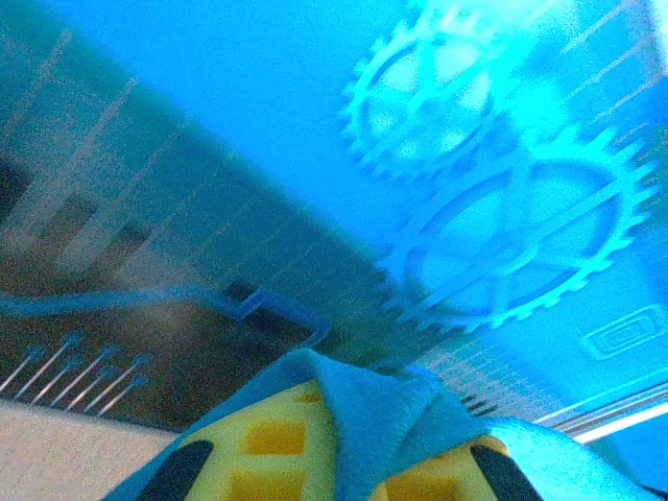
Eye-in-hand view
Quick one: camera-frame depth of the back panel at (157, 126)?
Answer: approx. 0.265 m
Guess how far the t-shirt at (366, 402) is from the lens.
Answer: approx. 0.076 m
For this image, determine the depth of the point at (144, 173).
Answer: approx. 0.288 m
